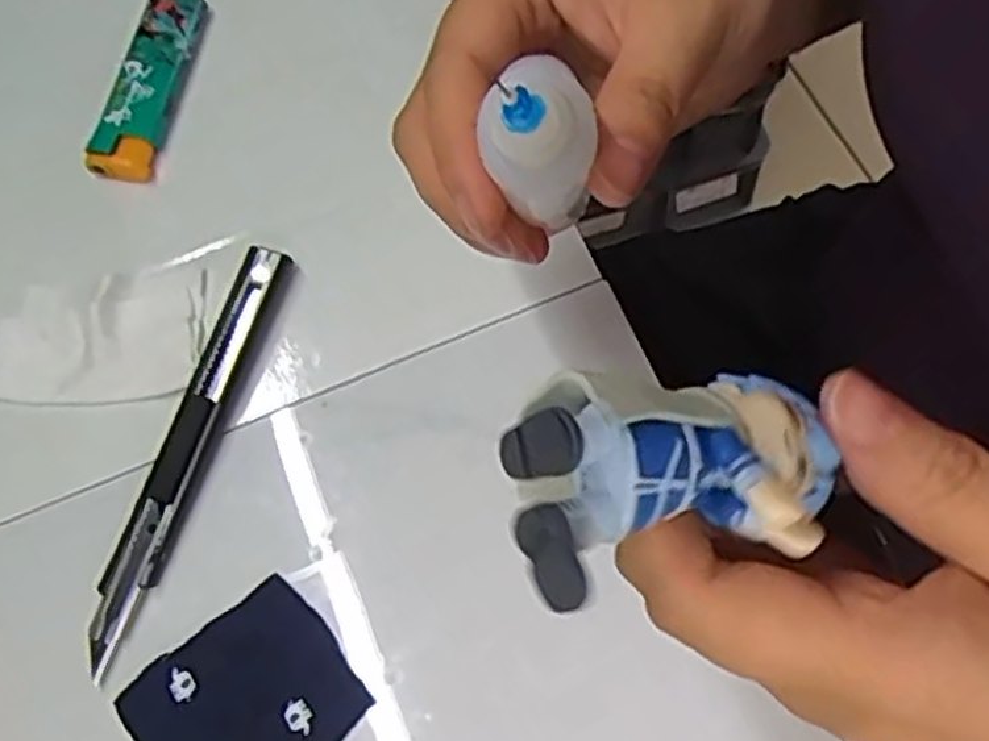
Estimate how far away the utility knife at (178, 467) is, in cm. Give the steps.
Edges: (279, 251), (91, 674)
Real size parallel to the image plane ~ 14.6 cm
Size in pixels = sqrt((279 - 91)**2 + (674 - 251)**2) = 463 px
Focal length ~ 940 px
Distance from the camera = focal length * real size / size in pixels = 940 * 14.6 / 463 = 29.6 cm
